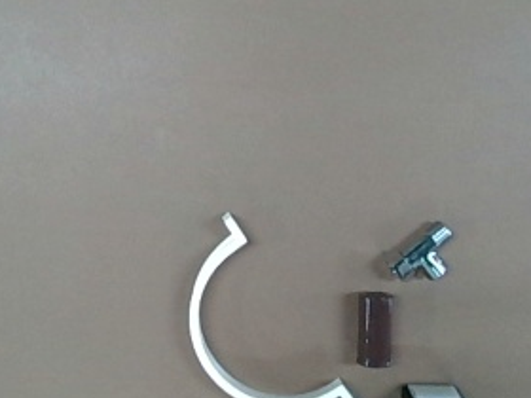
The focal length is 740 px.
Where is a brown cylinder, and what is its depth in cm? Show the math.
Position in the image: (372, 302)
Endpoints: (375, 292), (375, 366)
Apparent size = 366 - 292 = 74 px
True size ≈ 6.3 cm
Depth = focal length * true size / apparent size = 740 * 6.3 / 74 = 63.0 cm
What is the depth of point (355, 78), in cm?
63.2
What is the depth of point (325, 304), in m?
0.644
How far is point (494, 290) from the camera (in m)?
0.645
